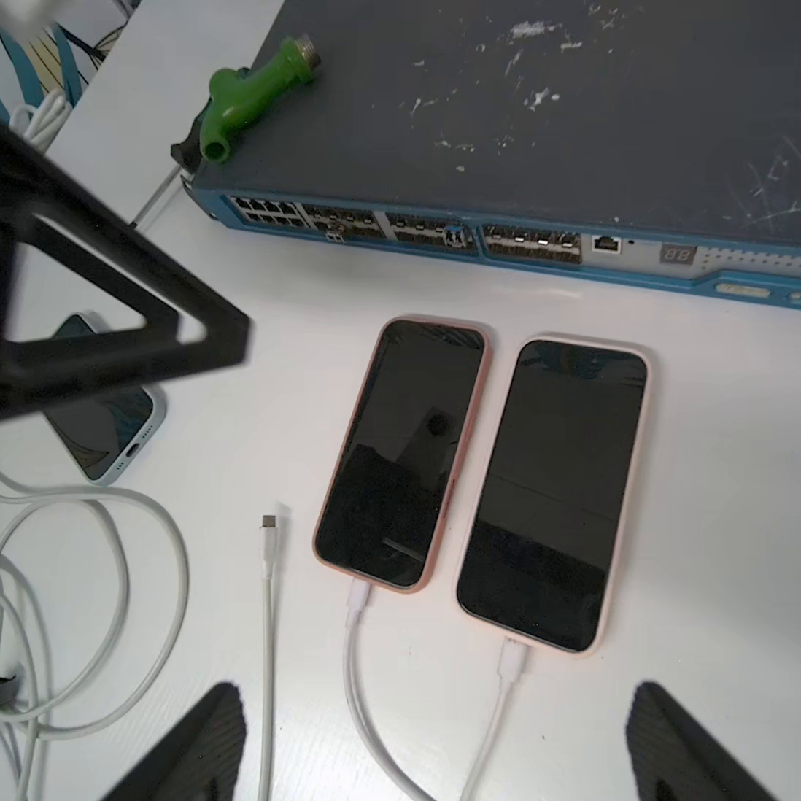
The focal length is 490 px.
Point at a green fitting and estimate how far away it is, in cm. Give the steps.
Location: (258, 95)
Endpoints: (200, 137), (304, 38)
Size in pixels = sqrt((304 - 200)**2 + (137 - 38)**2) = 144 px
Physical size ~ 9.8 cm
Depth = focal length * physical size / size in pixels = 490 * 9.8 / 144 = 33.3 cm
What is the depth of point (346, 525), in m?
0.28
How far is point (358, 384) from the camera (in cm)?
32.3
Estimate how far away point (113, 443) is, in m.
0.36
